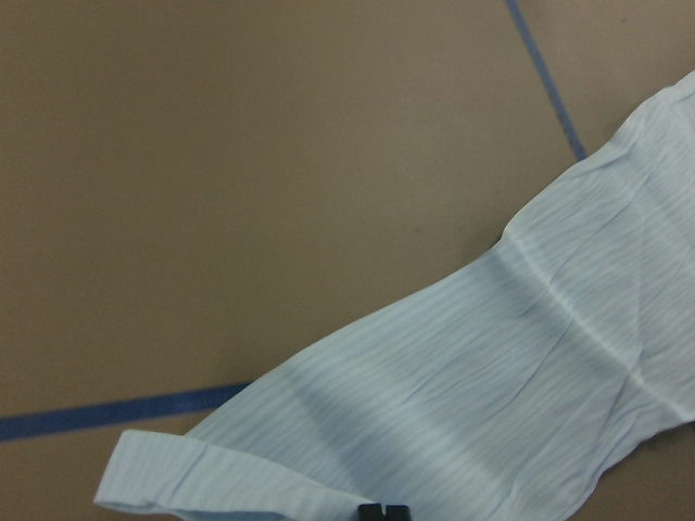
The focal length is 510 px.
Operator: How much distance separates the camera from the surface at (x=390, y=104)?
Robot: 13.8 in
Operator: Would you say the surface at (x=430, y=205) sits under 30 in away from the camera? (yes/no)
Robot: Yes
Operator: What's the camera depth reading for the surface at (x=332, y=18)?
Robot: 14.8 in
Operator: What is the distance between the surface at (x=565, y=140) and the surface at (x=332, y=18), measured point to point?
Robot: 7.7 in
